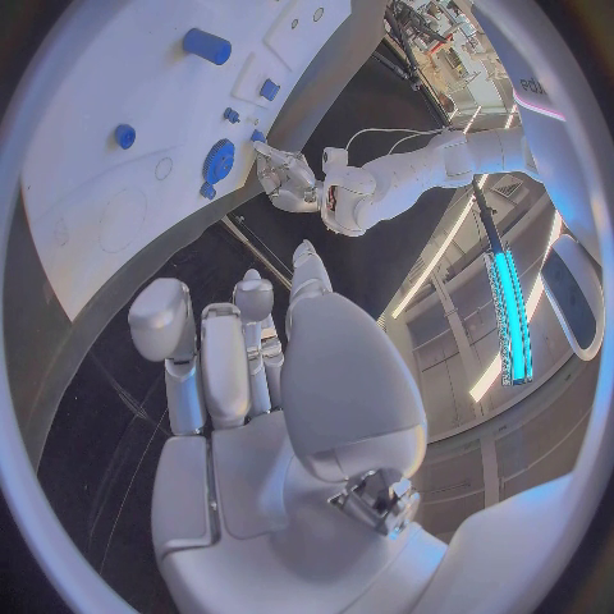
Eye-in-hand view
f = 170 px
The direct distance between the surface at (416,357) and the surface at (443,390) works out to 0.65 metres.
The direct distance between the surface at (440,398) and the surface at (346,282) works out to 2.34 metres.
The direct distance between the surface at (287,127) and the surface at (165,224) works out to 0.36 metres.
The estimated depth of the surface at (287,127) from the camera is 0.35 metres.
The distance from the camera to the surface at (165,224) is 0.19 metres.
